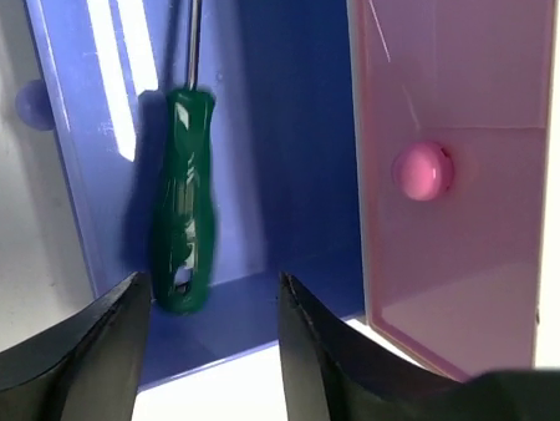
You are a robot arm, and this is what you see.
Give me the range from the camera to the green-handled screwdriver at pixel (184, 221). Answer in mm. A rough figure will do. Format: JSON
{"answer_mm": 224}
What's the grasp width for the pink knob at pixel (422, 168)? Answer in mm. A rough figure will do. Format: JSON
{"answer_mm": 18}
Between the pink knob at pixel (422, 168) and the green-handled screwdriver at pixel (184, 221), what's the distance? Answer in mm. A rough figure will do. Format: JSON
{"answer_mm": 109}
